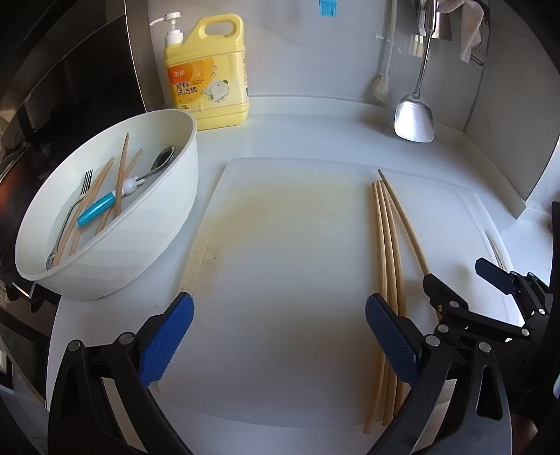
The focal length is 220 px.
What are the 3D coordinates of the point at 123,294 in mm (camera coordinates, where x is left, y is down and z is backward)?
(148, 57, -158)

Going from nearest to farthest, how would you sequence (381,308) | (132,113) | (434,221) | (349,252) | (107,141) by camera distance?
(381,308), (349,252), (434,221), (107,141), (132,113)

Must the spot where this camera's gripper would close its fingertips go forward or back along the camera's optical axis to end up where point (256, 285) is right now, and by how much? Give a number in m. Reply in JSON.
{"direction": "forward", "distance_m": 0.029}

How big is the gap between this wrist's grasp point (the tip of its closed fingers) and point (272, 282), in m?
0.030

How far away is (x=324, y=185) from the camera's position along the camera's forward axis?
229 millimetres

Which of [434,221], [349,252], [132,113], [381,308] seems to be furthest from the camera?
[132,113]

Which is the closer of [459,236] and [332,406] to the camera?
[332,406]

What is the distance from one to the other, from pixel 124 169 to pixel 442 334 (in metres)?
0.391

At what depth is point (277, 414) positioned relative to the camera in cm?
10.2

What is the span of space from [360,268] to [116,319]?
0.727 ft

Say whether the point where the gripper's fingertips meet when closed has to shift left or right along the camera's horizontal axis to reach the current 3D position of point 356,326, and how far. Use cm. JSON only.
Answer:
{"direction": "right", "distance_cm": 5.5}

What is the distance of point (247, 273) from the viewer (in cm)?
16.5

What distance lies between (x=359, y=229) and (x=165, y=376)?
20.5 centimetres

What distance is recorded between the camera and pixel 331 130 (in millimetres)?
344

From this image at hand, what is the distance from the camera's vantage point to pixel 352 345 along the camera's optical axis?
12.7cm

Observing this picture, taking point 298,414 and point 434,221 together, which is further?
point 434,221

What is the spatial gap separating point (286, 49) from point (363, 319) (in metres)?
0.441

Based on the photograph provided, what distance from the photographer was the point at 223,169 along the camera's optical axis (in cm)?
26.7

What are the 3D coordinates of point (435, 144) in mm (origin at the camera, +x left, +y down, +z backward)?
(-344, -199, -351)

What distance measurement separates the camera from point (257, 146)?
302 millimetres

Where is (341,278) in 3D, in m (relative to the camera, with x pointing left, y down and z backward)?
(-0.048, 0.034, -0.161)

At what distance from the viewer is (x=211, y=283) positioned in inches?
6.32

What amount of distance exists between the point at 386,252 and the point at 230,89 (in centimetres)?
33.7

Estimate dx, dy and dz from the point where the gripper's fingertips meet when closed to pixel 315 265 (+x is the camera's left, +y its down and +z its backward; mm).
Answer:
(-29, -10, -38)

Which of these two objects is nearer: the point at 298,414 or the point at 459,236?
the point at 298,414

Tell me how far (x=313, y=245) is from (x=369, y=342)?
92mm

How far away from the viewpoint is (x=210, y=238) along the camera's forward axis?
0.186 metres
